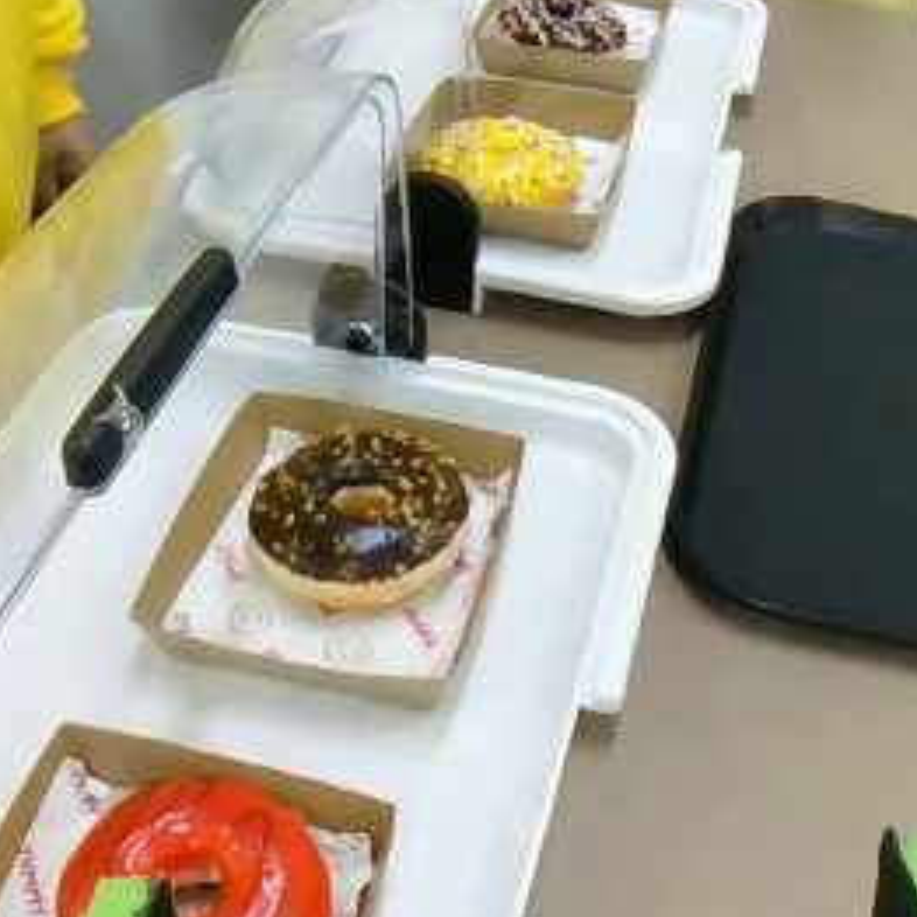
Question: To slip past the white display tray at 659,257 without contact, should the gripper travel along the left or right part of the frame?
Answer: left

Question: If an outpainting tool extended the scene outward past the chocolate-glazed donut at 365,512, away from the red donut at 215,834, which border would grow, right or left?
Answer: right

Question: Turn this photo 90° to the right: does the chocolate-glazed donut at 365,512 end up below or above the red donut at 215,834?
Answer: below

